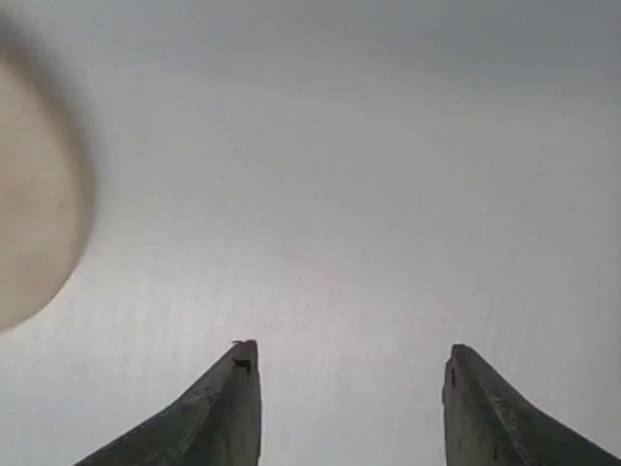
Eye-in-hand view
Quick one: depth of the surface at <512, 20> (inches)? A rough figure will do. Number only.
8

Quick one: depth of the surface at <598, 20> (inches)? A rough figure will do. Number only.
8

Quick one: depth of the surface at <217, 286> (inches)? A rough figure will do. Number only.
9

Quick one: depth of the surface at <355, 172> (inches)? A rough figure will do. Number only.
8

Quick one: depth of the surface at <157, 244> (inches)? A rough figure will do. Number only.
9

